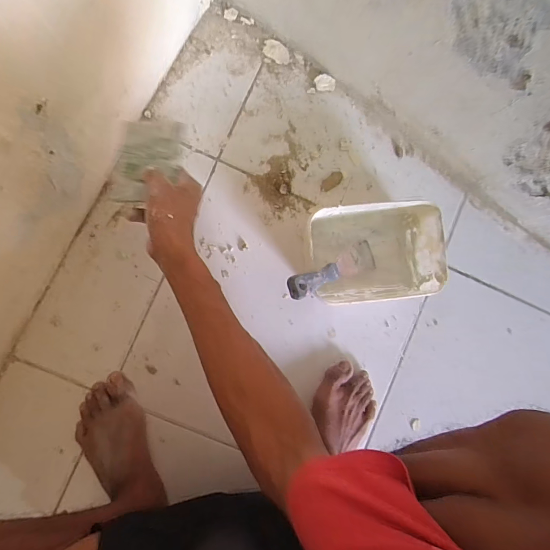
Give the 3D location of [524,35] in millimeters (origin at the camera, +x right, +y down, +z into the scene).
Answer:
(248, -239, 358)

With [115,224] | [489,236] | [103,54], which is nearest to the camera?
[103,54]

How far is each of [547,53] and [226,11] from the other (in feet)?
1.520

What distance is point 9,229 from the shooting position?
399mm

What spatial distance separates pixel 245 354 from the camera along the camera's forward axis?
361 mm

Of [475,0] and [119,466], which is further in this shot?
[119,466]

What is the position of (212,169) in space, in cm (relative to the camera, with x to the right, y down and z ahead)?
(-9.8, -16.8, 56.9)

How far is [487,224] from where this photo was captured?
64.6 centimetres

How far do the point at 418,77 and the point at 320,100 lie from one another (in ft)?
0.521

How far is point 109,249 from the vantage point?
55.1 centimetres

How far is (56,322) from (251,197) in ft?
1.152

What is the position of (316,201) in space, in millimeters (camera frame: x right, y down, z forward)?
(68, -119, 581)

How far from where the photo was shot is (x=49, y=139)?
38.9cm

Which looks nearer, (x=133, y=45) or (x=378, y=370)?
(x=133, y=45)

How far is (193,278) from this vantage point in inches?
14.68

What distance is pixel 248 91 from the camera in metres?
0.579

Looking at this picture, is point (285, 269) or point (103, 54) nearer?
point (103, 54)

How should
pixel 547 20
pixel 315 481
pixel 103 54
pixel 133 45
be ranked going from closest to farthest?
pixel 315 481 < pixel 547 20 < pixel 103 54 < pixel 133 45

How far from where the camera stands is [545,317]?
2.039ft

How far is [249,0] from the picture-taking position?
21.76 inches

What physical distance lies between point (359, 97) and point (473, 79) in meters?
0.187

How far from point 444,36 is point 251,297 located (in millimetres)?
414

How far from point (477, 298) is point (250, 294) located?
0.412 meters
